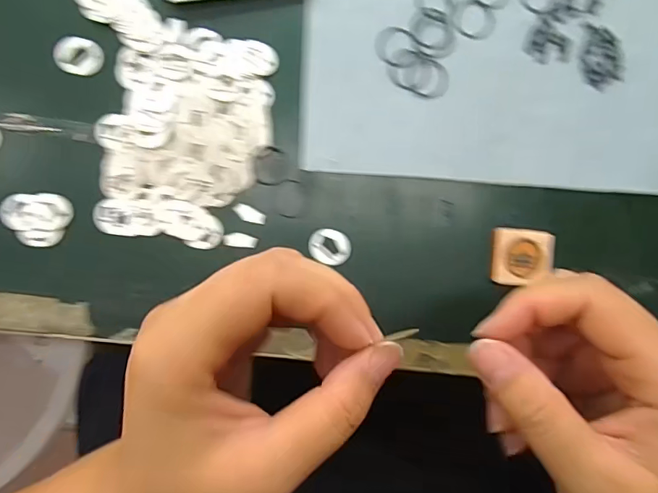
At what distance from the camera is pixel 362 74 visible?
0.806 ft

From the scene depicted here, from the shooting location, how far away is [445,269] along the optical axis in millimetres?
249

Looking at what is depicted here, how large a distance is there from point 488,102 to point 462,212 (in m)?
0.061

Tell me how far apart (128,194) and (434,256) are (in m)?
0.162

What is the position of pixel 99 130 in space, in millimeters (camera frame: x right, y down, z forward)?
(-116, -59, 234)

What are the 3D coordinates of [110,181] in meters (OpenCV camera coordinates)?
(-0.110, -0.033, 0.233)

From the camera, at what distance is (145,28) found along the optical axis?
235mm

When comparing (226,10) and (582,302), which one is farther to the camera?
(226,10)

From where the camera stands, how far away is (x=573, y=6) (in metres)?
0.256

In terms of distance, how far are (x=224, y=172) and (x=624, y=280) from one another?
0.746 ft

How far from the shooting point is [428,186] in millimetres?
249

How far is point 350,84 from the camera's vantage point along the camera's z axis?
24.5cm

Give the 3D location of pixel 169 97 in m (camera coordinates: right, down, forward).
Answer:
(-0.079, -0.074, 0.230)

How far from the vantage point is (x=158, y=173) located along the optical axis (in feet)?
0.764

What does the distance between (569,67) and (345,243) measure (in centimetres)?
15.8

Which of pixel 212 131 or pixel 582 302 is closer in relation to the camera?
pixel 582 302

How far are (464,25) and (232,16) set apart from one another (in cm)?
12.4

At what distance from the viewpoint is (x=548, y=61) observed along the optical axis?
0.256 meters

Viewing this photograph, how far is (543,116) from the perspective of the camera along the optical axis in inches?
9.88

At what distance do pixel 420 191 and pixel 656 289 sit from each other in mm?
145

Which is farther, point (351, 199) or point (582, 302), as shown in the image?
point (351, 199)
